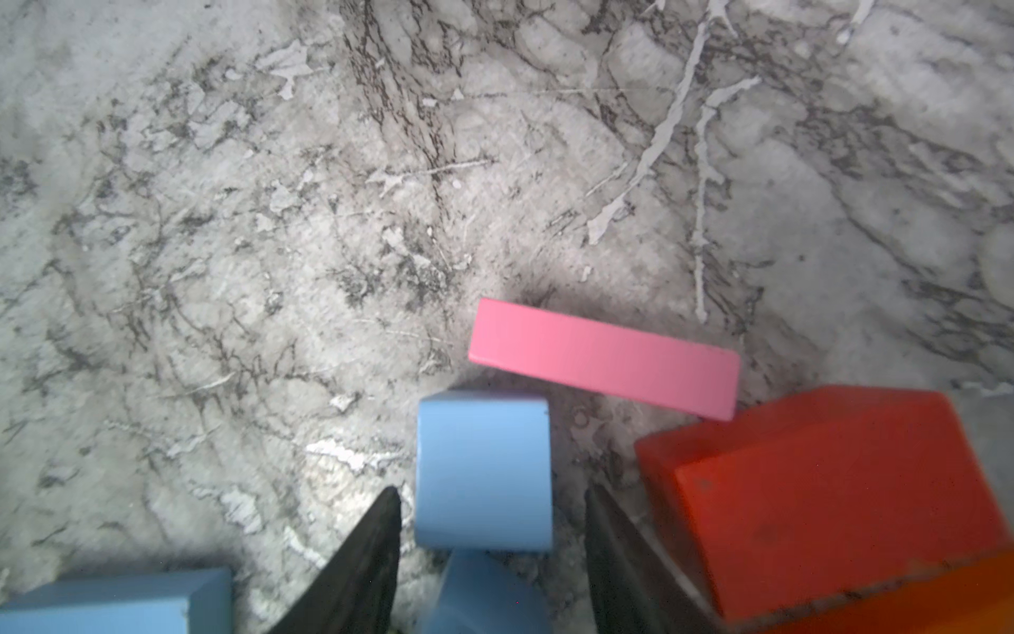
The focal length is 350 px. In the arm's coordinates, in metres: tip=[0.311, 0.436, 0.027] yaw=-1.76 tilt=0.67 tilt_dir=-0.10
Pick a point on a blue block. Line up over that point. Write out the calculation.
Blue block: pixel (484, 449)
Where the gripper would land: (496, 509)
Error right in the image ≈ -0.001 m
Error up in the image ≈ 0.018 m
Image right, in the arm's axes = (cos(yaw), sin(yaw)) = (cos(-1.76), sin(-1.76)) = (-0.188, -0.982)
Image up, in the arm's axes = (-sin(yaw), cos(yaw)) = (0.982, -0.188)
Move = error right × image right + error up × image up = -0.001 × (-0.188, -0.982) + 0.018 × (0.982, -0.188) = (0.018, -0.002) m
Target = tip + move = (0.311, 0.436) + (0.018, -0.002) = (0.329, 0.434) m
Distance to move = √(0.018² + (-0.002)²) = 0.018 m
Lined up already (within 0.02 m)? 0.018 < 0.02, so yes
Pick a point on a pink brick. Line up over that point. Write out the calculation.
Pink brick: pixel (603, 357)
Where the gripper would land: (496, 509)
Error right in the image ≈ 0.025 m
Error up in the image ≈ 0.037 m
Image right, in the arm's axes = (cos(yaw), sin(yaw)) = (cos(-1.76), sin(-1.76)) = (-0.188, -0.982)
Image up, in the arm's axes = (-sin(yaw), cos(yaw)) = (0.982, -0.188)
Move = error right × image right + error up × image up = 0.025 × (-0.188, -0.982) + 0.037 × (0.982, -0.188) = (0.032, -0.032) m
Target = tip + move = (0.311, 0.436) + (0.032, -0.032) = (0.343, 0.404) m
Distance to move = √(0.032² + (-0.032)²) = 0.045 m
Lined up already (within 0.02 m)? 0.045 ≥ 0.02, so no
